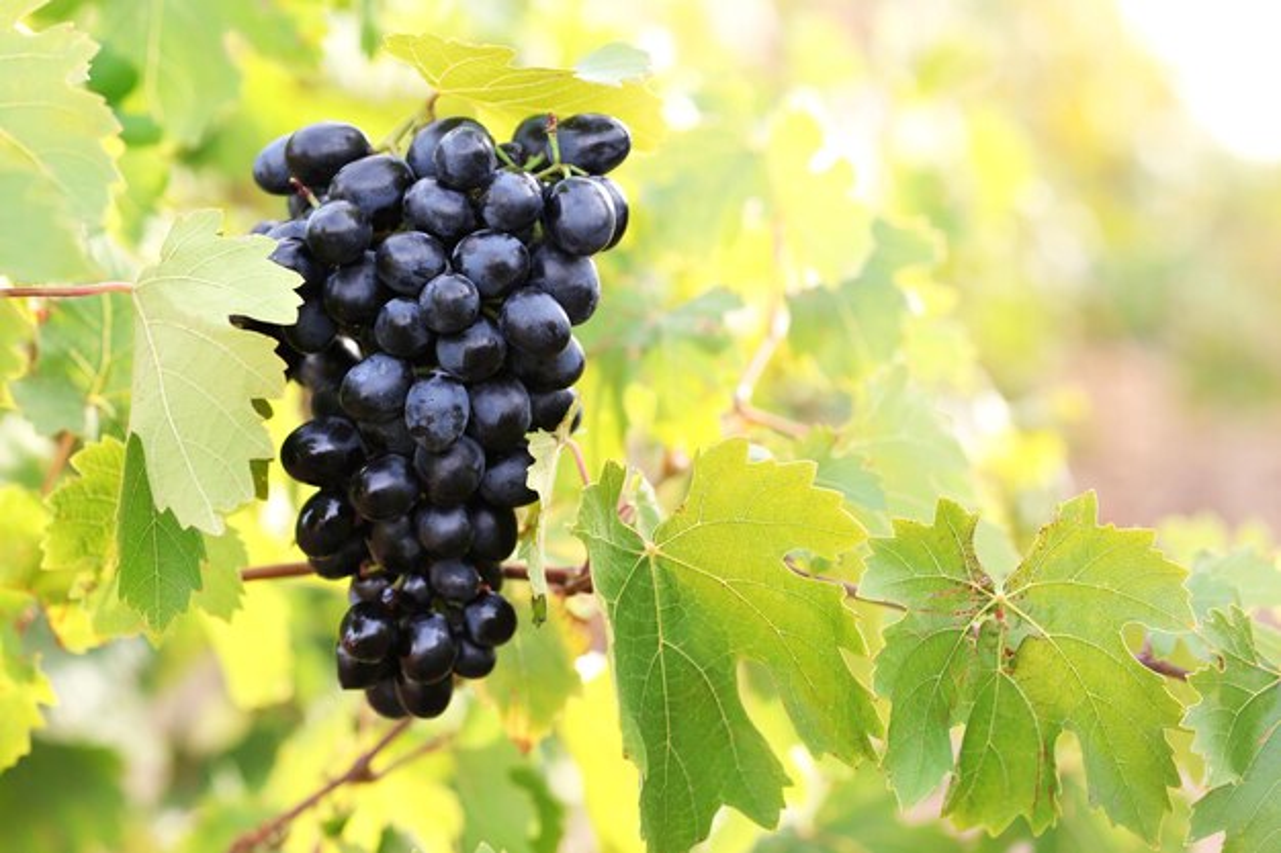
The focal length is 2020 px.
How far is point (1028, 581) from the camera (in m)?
0.64
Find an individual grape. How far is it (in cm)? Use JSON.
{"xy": [324, 152], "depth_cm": 65.3}
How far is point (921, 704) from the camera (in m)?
0.64
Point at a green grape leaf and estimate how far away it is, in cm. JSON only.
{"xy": [1028, 665], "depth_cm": 64.2}
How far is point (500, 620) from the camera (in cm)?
65.0
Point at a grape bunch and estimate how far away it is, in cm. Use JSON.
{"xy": [434, 369], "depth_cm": 63.1}
